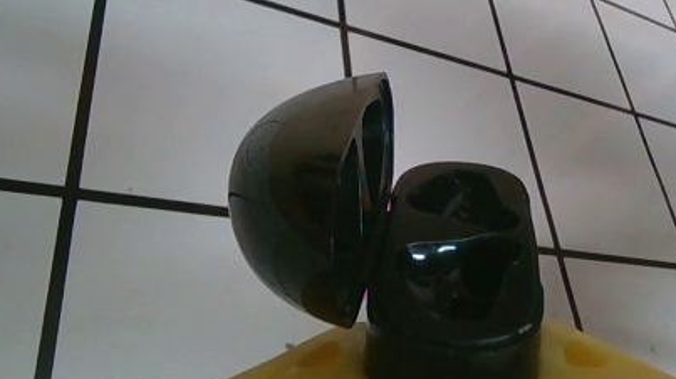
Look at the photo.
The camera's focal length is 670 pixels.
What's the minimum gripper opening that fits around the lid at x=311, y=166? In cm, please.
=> 2.1 cm
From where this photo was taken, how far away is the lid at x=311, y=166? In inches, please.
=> 2.8 in
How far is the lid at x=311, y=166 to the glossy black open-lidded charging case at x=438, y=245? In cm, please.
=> 1.9 cm
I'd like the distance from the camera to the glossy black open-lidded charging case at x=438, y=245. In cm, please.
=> 8.0 cm
